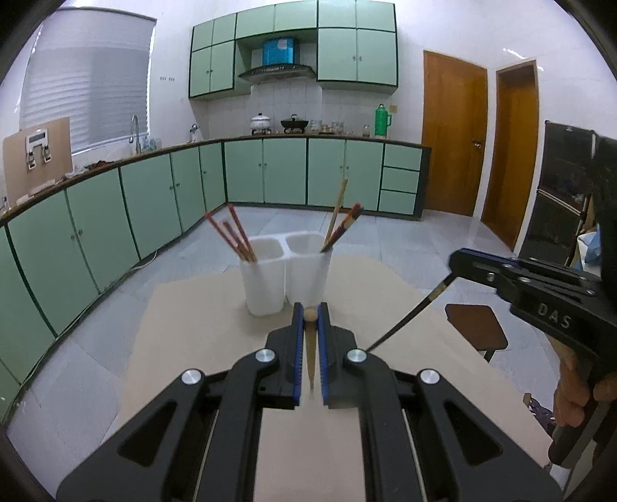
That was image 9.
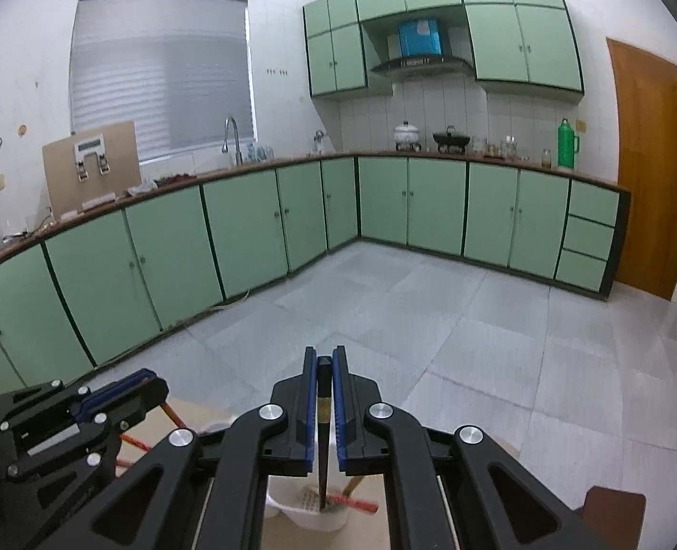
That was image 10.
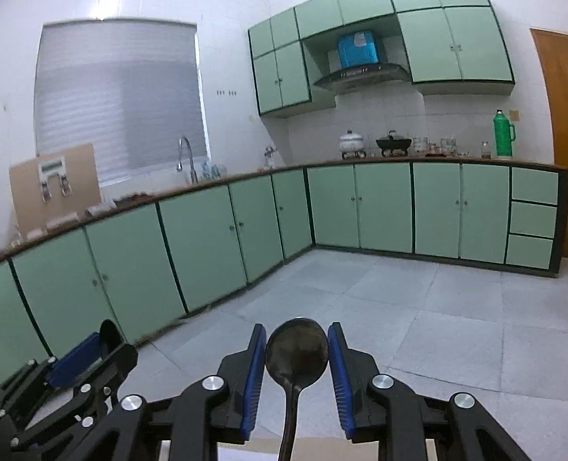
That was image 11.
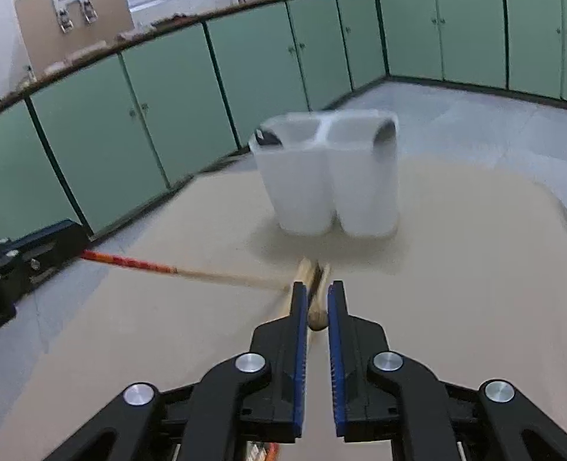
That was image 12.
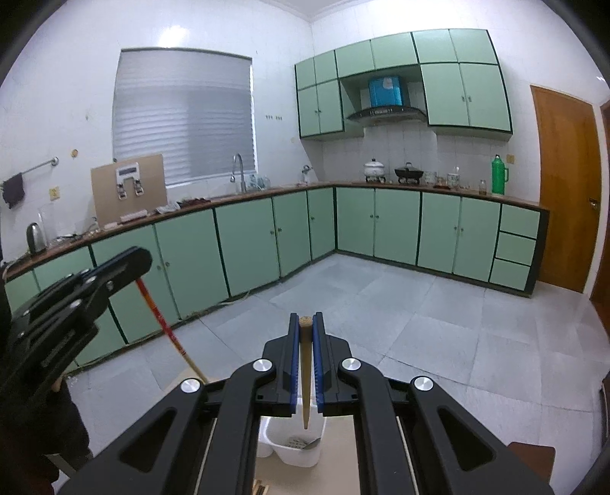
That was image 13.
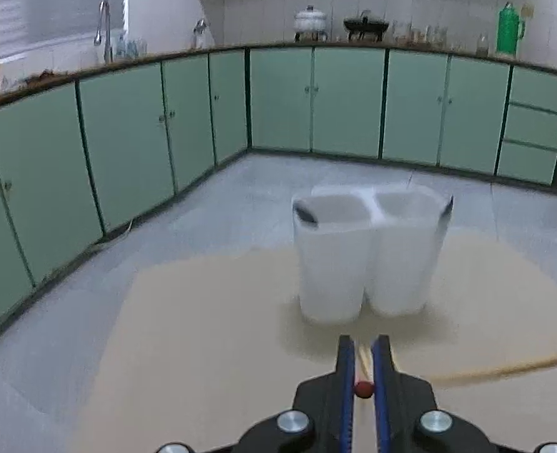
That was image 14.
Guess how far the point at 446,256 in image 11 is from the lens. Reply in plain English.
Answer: The point at 446,256 in image 11 lies at roughly 1.72 m from the camera.
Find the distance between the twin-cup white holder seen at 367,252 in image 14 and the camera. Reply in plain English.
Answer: The estimated depth of the twin-cup white holder seen at 367,252 in image 14 from the camera is 0.34 m.
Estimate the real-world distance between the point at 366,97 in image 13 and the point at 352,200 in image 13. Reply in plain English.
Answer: From the point at 366,97 in image 13 to the point at 352,200 in image 13 it is 1.33 m.
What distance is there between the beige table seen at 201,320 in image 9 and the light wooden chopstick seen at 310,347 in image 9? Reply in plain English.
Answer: Between the beige table seen at 201,320 in image 9 and the light wooden chopstick seen at 310,347 in image 9, the distance is 0.32 m.
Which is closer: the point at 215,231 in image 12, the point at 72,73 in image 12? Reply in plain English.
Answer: Measured from the camera, the closer of the point at 215,231 in image 12 and the point at 72,73 in image 12 is the point at 215,231 in image 12.
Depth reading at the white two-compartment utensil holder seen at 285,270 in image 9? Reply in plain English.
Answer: Seen from the camera, the white two-compartment utensil holder seen at 285,270 in image 9 lies at a depth of 0.36 m.
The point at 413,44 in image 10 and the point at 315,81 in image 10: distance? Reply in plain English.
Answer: The Euclidean distance from the point at 413,44 in image 10 to the point at 315,81 in image 10 measures 0.97 m.
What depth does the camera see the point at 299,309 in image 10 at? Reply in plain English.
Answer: The range from the camera to the point at 299,309 in image 10 is 1.57 m.
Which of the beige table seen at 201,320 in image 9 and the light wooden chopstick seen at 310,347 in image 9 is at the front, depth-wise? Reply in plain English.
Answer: Measured from the camera, the closer of the beige table seen at 201,320 in image 9 and the light wooden chopstick seen at 310,347 in image 9 is the light wooden chopstick.
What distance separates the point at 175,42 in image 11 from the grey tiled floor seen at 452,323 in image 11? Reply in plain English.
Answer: distance from the point at 175,42 in image 11 to the grey tiled floor seen at 452,323 in image 11 is roughly 2.78 m
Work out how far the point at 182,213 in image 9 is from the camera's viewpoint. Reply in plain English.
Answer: From the look of it, the point at 182,213 in image 9 is 1.76 m from the camera.
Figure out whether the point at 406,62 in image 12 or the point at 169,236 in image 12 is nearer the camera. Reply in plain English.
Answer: Measured from the camera, the closer of the point at 169,236 in image 12 and the point at 406,62 in image 12 is the point at 169,236 in image 12.
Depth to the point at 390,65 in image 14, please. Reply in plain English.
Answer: The camera is separated from the point at 390,65 in image 14 by 2.01 m.
